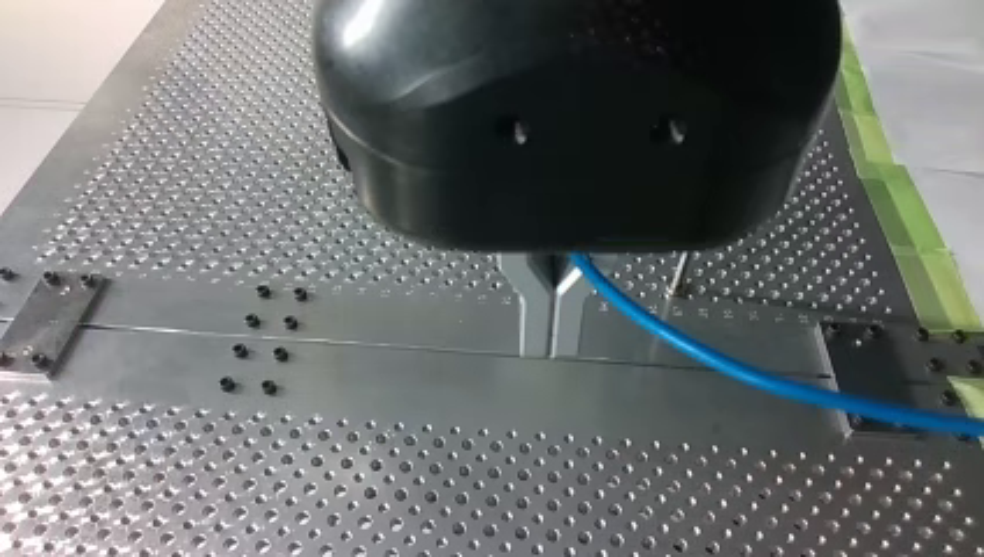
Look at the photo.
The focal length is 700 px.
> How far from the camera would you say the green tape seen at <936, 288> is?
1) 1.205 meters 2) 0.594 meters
2)
